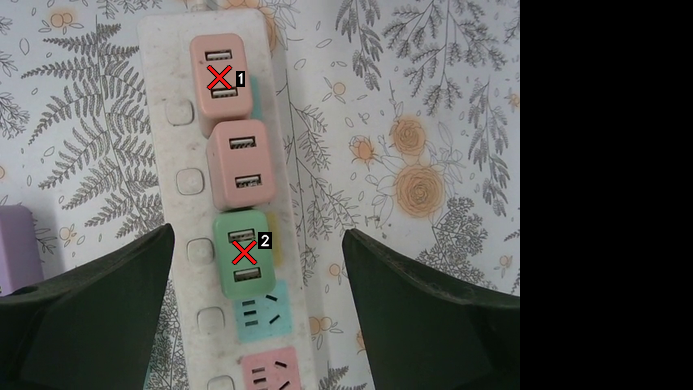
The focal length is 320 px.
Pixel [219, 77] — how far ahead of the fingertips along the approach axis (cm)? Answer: 5.4
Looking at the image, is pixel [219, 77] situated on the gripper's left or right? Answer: left
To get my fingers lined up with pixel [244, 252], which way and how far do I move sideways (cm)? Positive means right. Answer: -0.6
